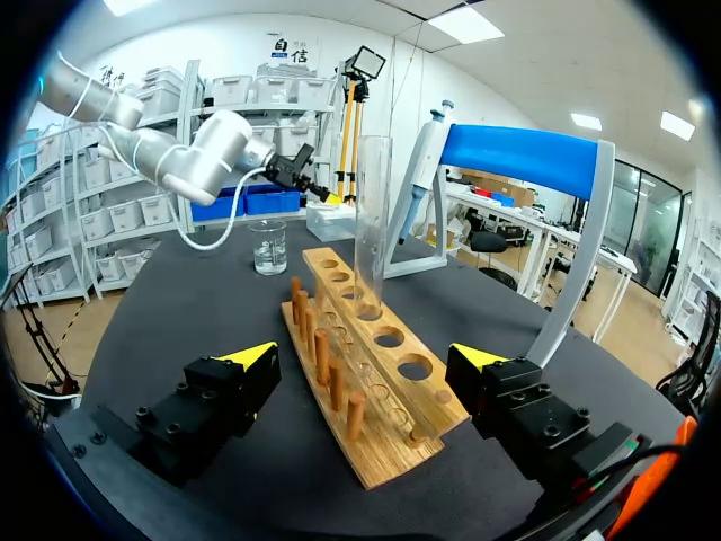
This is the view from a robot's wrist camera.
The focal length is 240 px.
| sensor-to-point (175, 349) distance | 203 mm. |
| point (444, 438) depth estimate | 154 mm. |
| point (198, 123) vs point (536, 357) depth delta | 1181 mm. |
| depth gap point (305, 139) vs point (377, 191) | 1383 mm. |
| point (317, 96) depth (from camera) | 1462 mm. |
